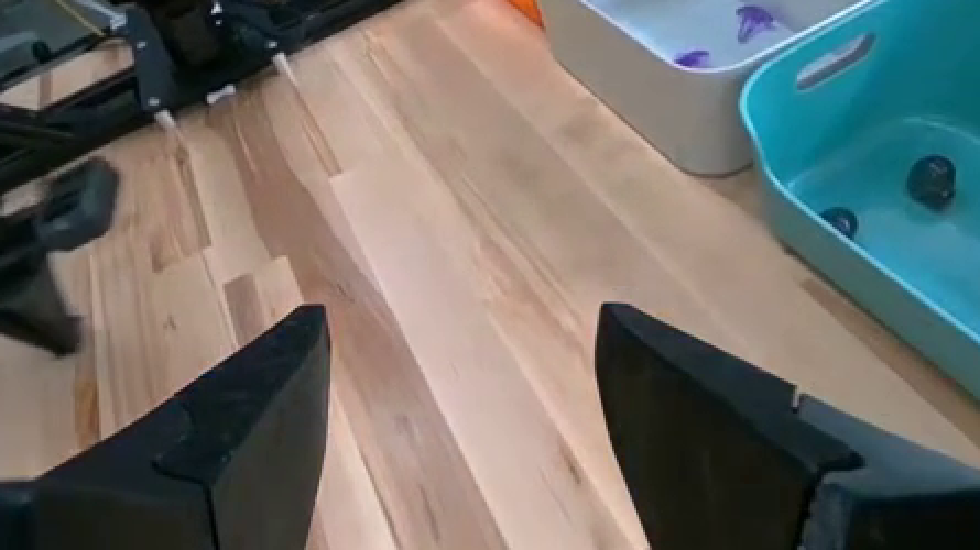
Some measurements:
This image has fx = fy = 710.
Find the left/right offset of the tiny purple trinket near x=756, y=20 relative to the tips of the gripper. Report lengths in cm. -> Should be 21.5 centimeters to the right.
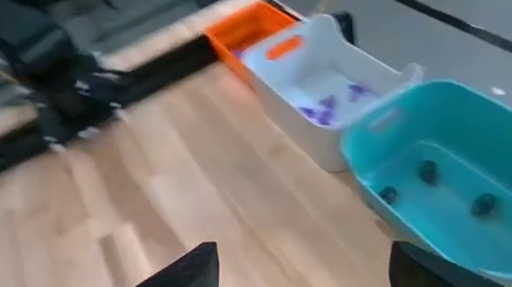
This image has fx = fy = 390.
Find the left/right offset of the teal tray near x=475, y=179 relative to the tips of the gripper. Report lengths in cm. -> Should be 20.2 centimeters to the right.
